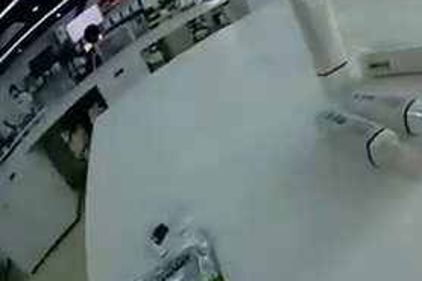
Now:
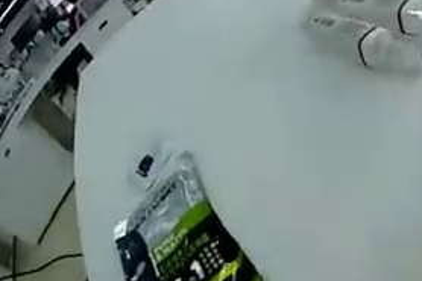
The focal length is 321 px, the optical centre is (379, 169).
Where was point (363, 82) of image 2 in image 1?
[370, 181]
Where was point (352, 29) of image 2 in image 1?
[362, 129]
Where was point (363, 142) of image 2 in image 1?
[368, 238]
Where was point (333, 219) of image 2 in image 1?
out of view
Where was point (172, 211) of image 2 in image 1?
out of view
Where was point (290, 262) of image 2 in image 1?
out of view
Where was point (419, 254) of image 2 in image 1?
out of view
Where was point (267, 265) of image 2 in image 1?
out of view
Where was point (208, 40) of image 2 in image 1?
[225, 118]
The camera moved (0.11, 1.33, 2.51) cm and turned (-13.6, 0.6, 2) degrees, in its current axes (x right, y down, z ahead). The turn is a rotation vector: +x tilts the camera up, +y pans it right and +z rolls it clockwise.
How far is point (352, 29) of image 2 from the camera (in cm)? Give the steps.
Same point in image 1: (362, 129)
Lens distortion: too large to triangulate
Depth by eye ≈ 24.2 cm
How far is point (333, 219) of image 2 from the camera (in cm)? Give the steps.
Same point in image 1: out of view, so can't triangulate
Depth by eye ≈ 18.7 cm
